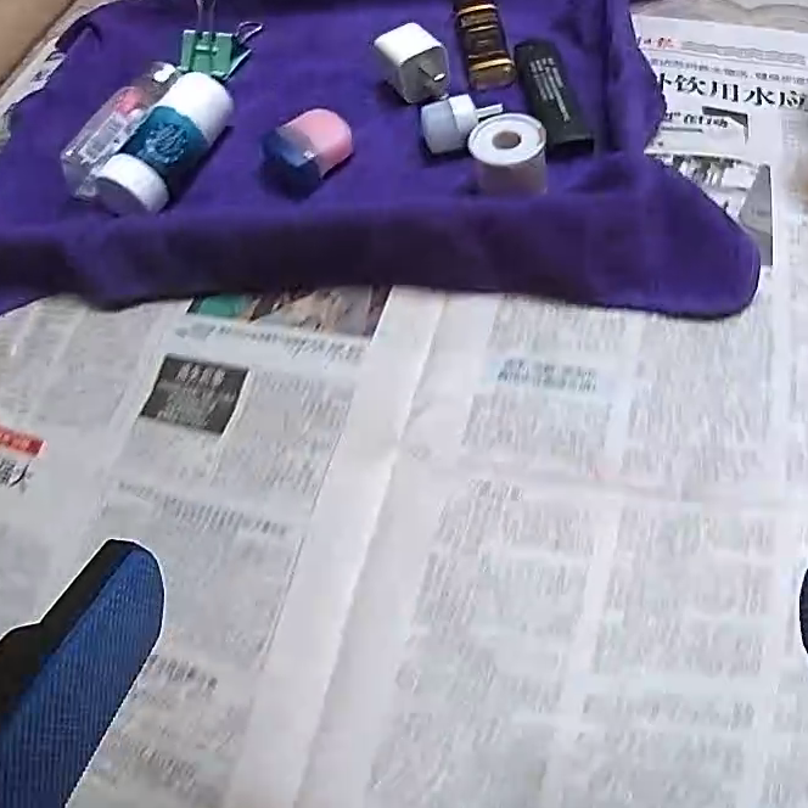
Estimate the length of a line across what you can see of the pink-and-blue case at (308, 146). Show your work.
Physical size ≈ 4.2 cm
Endpoints: (270, 177), (343, 119)
Size in pixels = √((343 - 270)² + (177 - 119)²) = 93 px
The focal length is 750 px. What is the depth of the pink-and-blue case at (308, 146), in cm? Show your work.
Distance from the camera = focal length × physical size / size in pixels = 750 × 4.2 / 93 = 33.9 cm
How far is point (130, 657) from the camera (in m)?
0.09
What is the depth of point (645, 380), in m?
0.26
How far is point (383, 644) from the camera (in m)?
0.22
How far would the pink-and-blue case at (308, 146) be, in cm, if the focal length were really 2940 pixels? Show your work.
Distance from the camera = focal length × physical size / size in pixels = 2940 × 4.2 / 93 = 132.8 cm
